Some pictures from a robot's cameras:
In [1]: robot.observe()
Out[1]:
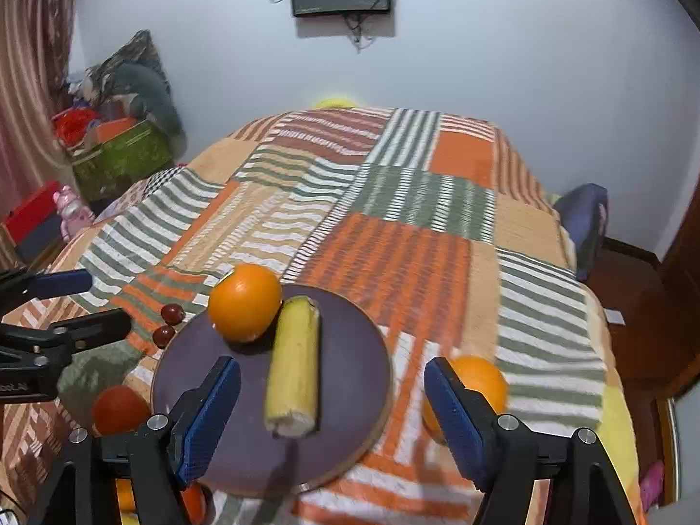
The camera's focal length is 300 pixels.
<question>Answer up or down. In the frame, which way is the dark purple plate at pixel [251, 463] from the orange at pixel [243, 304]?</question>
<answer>down</answer>
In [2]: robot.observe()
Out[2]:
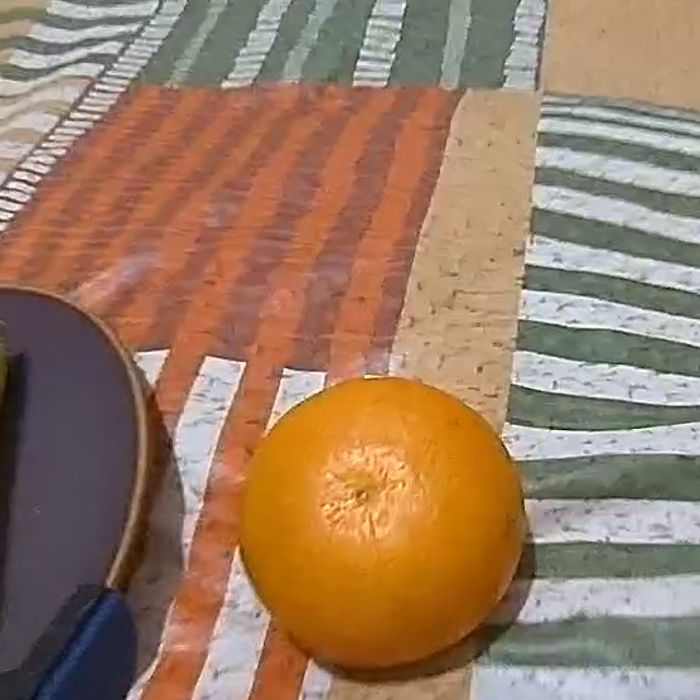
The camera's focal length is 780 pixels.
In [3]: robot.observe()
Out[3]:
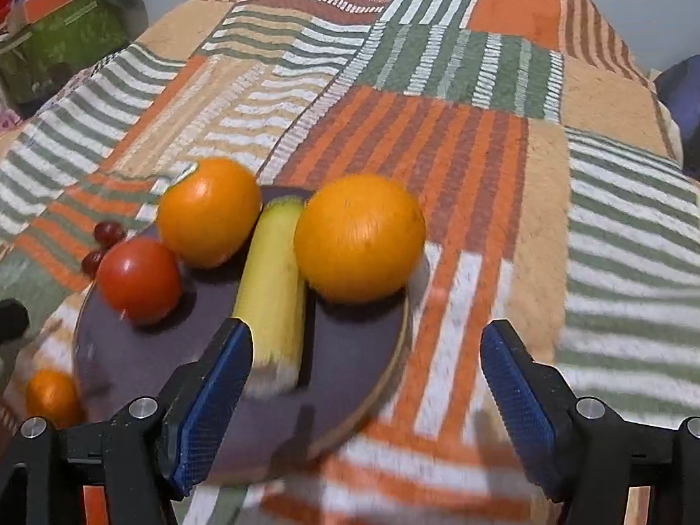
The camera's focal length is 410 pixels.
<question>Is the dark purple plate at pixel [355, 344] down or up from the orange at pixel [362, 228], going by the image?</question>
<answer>down</answer>
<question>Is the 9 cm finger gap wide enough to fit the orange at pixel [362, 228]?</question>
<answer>yes</answer>
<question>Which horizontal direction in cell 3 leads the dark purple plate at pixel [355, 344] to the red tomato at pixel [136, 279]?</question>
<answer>left</answer>
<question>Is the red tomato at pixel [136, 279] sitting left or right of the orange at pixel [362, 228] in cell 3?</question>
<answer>left</answer>
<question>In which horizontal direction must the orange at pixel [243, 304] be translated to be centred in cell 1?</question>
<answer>right</answer>
